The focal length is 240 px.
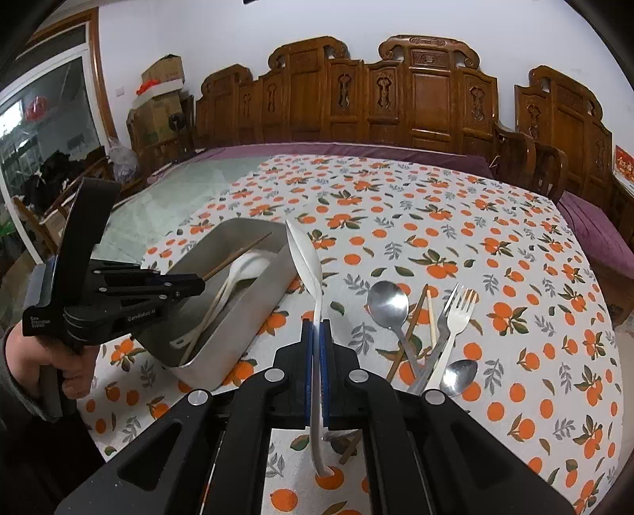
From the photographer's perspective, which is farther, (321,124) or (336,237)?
(321,124)

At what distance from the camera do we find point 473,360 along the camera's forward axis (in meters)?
0.171

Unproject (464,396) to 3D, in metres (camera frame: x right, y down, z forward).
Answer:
(0.131, 0.113, 0.163)

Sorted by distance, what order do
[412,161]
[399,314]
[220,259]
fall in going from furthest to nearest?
[412,161] > [220,259] > [399,314]

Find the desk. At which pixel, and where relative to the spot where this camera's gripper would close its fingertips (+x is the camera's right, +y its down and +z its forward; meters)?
(495,317), offset (0.200, 0.019, 0.086)

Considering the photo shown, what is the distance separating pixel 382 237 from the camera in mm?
343

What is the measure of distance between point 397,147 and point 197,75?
1.762m

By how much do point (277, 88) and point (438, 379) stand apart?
1.637 m

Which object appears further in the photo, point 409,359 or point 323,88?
point 323,88

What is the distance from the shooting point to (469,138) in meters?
0.884

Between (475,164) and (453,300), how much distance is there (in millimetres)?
948

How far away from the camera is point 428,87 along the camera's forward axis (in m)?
0.860

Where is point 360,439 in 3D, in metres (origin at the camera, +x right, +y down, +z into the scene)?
(0.036, 0.135, 0.155)

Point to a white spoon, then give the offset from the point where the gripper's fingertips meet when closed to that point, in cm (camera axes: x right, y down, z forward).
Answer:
(307, 261), offset (-0.6, -4.0, 2.1)

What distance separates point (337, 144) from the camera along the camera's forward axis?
1139mm

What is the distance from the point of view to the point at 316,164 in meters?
0.606

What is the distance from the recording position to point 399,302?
0.769 feet

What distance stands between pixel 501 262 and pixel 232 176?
2.192 ft

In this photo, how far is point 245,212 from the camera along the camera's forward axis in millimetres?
451
